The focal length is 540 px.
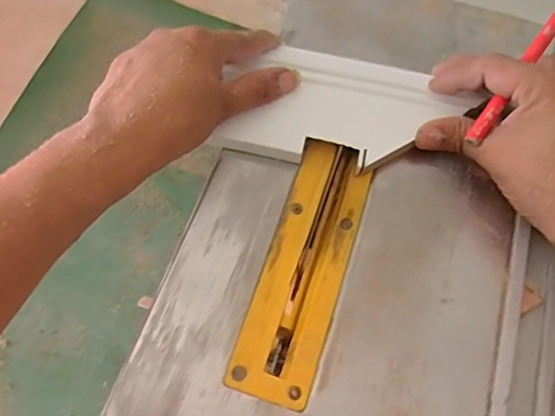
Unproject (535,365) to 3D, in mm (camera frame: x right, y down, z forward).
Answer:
(154, 94, 322)

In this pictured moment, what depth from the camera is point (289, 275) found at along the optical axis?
13.32 inches

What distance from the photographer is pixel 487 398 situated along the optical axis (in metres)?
0.31

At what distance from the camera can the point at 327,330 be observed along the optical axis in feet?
1.06

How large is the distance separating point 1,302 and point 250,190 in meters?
0.16

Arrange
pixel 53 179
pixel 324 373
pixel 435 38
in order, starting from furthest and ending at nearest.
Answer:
pixel 435 38, pixel 324 373, pixel 53 179

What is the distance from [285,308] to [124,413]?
108mm

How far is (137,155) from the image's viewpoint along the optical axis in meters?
0.30

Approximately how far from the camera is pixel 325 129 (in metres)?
0.37

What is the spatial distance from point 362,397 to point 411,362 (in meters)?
0.04

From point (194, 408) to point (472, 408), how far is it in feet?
0.52

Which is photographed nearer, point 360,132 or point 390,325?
point 390,325

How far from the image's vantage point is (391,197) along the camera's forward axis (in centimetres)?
36.4

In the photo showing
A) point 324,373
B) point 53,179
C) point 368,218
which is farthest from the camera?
point 368,218

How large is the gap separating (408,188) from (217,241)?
0.441ft

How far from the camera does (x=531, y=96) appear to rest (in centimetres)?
33.1

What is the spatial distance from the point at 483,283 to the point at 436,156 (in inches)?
3.75

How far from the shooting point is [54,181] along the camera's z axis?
0.913 feet

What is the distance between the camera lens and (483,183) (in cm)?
37.4

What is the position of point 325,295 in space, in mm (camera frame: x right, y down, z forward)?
(30, 54, 332)

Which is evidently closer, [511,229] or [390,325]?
[390,325]

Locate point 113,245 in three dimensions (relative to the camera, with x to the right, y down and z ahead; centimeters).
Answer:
(-19.2, 4.4, 62.8)

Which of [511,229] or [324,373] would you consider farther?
[511,229]
